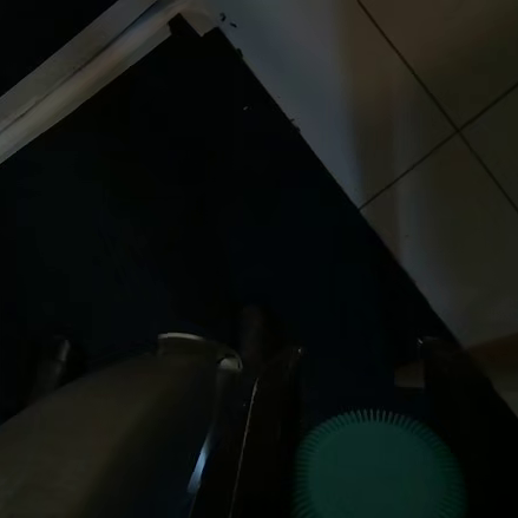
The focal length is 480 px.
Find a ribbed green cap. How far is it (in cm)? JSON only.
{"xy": [378, 489], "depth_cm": 7.0}
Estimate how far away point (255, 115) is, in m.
0.623
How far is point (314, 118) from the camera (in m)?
0.622
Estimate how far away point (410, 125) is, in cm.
64.2
